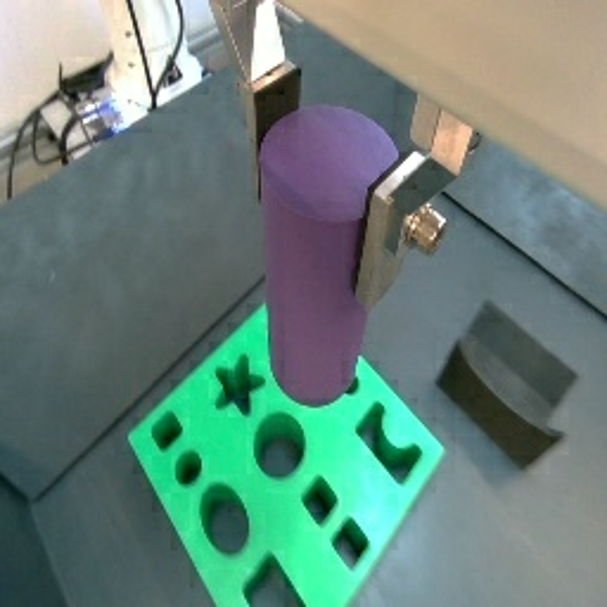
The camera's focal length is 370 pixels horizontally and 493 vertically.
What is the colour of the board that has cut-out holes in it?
Bright green
How far do you reckon the tall smooth purple cylinder @ (321, 250) is from the point at (361, 567)? Answer in a sentence.
distance from the tall smooth purple cylinder @ (321, 250) to the point at (361, 567) is roughly 0.282 m
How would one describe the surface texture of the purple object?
The surface of the purple object appears smooth and plain.
Work out whether the green board @ (179, 454) or the tall smooth purple cylinder @ (321, 250) is the more distant one. Answer in a sentence.
When the green board @ (179, 454) and the tall smooth purple cylinder @ (321, 250) are compared by camera distance, the farther is the green board.
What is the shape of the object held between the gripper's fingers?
The held object is a tall cylinder.
